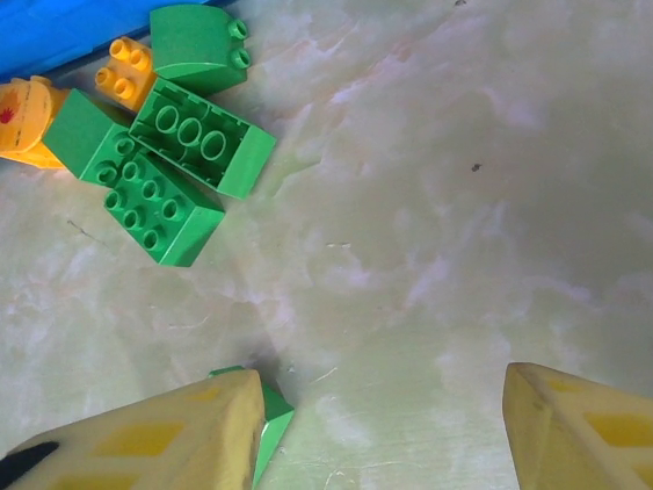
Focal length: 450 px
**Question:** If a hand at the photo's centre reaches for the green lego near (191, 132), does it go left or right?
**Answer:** Left

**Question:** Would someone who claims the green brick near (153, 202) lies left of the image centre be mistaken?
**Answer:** No

